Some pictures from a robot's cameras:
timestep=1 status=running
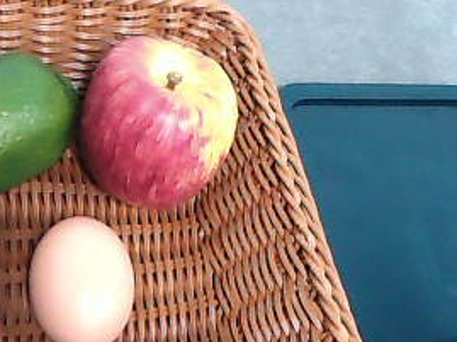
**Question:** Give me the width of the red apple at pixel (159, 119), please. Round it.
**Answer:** 7 cm

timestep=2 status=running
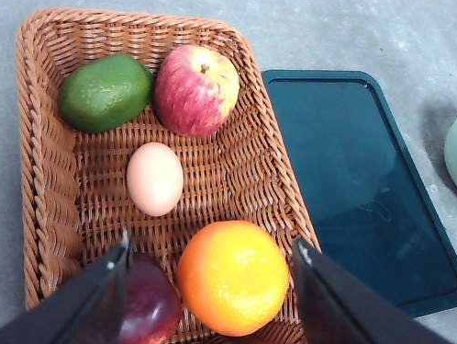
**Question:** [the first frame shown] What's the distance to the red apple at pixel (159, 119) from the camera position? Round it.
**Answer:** 33 cm

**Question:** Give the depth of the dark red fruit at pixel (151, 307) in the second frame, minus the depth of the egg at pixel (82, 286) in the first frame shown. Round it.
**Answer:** -6 cm

